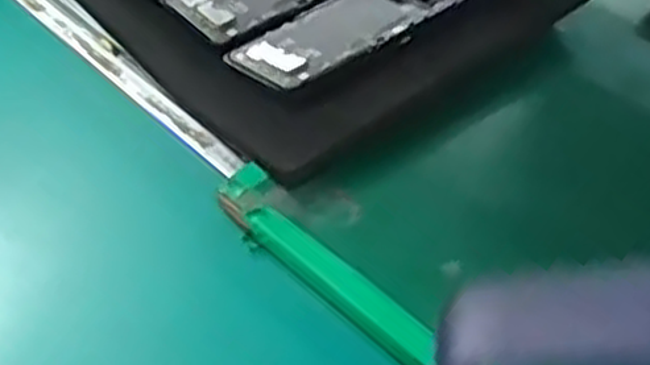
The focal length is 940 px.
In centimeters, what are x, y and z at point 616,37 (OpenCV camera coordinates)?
(18.8, -9.4, 61.2)

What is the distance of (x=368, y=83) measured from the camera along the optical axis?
559 millimetres

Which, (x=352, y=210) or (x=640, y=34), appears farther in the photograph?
(x=640, y=34)

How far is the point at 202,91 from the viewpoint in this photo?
0.593 meters

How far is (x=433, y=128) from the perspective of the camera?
0.555 m

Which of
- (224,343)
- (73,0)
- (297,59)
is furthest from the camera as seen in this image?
(224,343)

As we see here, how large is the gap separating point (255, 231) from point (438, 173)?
11.4 cm

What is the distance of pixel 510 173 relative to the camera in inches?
22.02

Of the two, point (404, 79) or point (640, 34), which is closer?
point (404, 79)

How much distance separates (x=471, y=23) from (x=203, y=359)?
0.359 metres

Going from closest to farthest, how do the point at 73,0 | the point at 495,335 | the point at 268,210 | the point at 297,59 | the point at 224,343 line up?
the point at 495,335, the point at 268,210, the point at 297,59, the point at 73,0, the point at 224,343

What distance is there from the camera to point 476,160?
0.558 meters

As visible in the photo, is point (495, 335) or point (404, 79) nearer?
point (495, 335)

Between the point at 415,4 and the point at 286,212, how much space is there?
18.0cm

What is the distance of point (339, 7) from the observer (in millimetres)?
631

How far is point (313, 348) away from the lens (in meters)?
0.789

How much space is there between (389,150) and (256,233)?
9.2 centimetres

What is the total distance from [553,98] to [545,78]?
1.4 centimetres

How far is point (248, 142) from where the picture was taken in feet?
1.835

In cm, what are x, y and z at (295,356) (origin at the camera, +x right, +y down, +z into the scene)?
(-2.5, 14.5, 78.7)

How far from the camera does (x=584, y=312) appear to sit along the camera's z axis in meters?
0.271

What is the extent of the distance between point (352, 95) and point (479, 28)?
0.098 meters

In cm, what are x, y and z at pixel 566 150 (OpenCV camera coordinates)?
(14.6, -1.9, 57.4)
